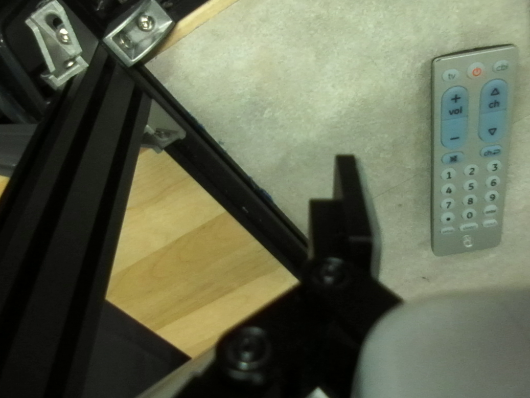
Would the remote control near [473, 72] make it through a 8 cm-wide passage?
Answer:
yes
What depth does the camera see the remote control near [473, 72] at? (Unit: cm) Tell me briefly.
Answer:
30.8 cm from the camera.
